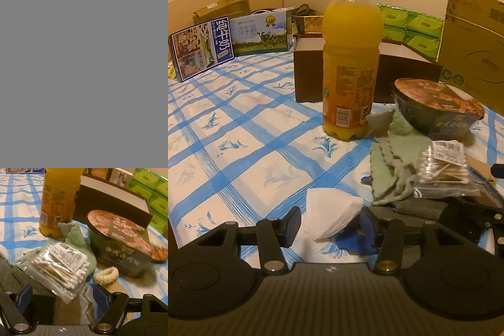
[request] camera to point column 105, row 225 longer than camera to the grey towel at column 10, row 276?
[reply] Yep
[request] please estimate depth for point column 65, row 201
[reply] ~29.5 cm
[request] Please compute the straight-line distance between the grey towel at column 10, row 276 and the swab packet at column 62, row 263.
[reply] ~8.8 cm
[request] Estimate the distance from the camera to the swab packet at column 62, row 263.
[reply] ~19.4 cm
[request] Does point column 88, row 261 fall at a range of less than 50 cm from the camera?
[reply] Yep
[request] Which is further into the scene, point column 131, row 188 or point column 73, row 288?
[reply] Point column 131, row 188
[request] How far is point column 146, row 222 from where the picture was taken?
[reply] ~37.0 cm
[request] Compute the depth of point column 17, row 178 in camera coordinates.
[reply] ~68.3 cm
